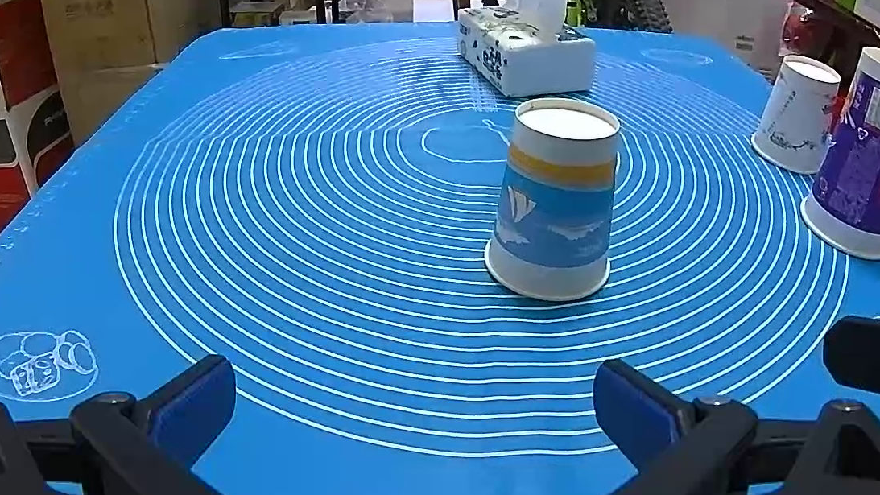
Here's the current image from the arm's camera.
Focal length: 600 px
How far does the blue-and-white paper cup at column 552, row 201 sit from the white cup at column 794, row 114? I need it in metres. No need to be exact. 0.26 metres
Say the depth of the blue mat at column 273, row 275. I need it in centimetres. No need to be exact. 31 centimetres
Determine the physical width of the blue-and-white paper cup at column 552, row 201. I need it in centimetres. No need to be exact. 5 centimetres
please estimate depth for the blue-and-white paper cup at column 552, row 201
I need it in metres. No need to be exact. 0.27 metres
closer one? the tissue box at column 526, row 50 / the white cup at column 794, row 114 the white cup
